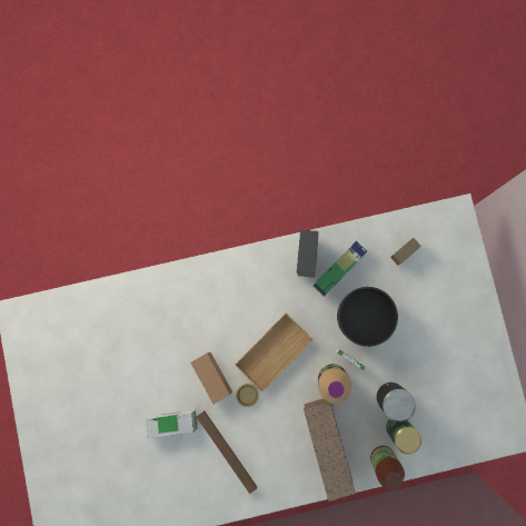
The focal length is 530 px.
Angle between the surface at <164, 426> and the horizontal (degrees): 0
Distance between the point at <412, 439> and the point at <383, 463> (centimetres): 7.5
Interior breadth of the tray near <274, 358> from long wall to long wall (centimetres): 8.2
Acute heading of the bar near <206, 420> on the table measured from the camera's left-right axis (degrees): 54
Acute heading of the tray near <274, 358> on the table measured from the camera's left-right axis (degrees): 45
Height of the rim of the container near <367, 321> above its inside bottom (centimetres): 7.7
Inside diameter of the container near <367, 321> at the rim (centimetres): 11.9
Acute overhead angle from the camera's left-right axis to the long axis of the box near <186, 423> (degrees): 7
